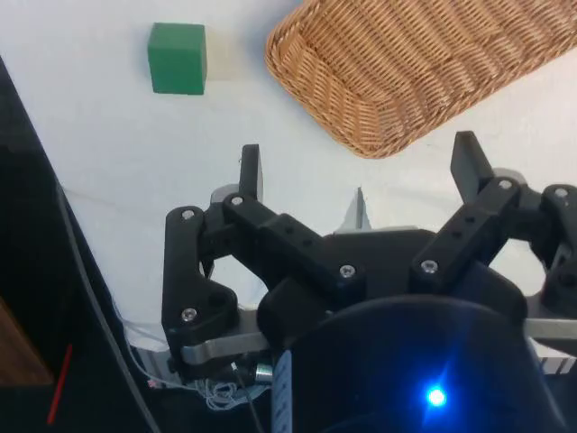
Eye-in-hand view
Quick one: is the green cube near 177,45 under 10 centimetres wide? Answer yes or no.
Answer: Yes.
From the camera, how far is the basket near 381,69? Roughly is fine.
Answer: 57 centimetres.
